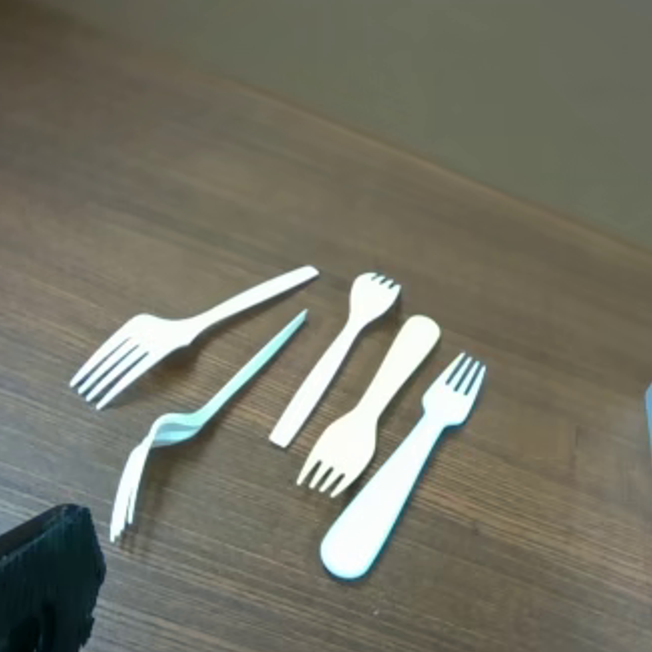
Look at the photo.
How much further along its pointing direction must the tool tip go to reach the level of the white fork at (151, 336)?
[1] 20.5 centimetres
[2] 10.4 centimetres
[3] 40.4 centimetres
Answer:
[1] 20.5 centimetres
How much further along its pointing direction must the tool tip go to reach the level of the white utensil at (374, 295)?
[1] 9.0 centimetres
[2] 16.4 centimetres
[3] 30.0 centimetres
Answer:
[3] 30.0 centimetres
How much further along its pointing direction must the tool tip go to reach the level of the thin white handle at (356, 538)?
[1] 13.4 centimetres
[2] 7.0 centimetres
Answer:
[1] 13.4 centimetres
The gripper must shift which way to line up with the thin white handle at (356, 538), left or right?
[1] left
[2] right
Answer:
[1] left
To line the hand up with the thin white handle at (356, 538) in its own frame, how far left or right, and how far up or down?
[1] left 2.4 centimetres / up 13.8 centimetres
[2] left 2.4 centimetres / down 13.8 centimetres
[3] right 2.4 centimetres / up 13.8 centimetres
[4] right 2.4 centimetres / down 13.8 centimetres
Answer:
[2] left 2.4 centimetres / down 13.8 centimetres
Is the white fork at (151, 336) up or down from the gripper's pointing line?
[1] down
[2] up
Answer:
[1] down
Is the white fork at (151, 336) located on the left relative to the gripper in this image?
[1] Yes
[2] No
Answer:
[1] Yes
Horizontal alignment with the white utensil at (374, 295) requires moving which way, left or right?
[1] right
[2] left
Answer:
[2] left
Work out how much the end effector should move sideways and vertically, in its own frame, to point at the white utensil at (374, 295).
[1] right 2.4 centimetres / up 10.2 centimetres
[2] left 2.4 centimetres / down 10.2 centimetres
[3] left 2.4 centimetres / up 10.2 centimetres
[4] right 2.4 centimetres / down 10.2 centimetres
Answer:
[2] left 2.4 centimetres / down 10.2 centimetres
